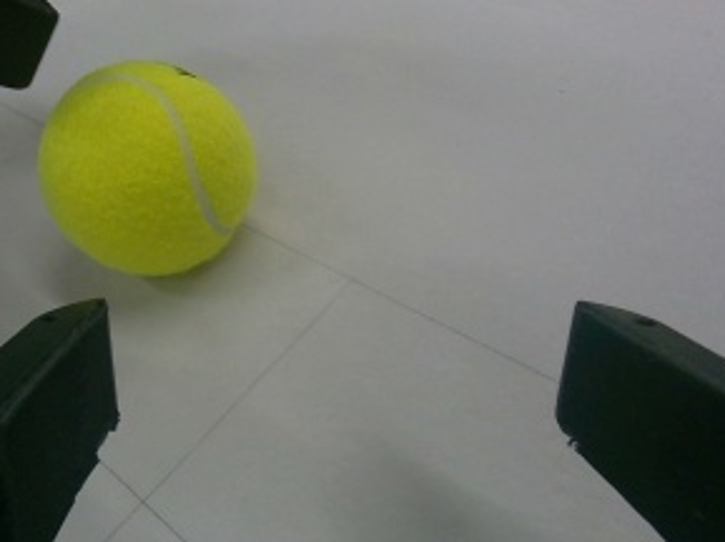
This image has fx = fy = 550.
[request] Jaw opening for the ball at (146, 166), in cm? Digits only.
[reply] 6.1
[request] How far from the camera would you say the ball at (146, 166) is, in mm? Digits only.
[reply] 145
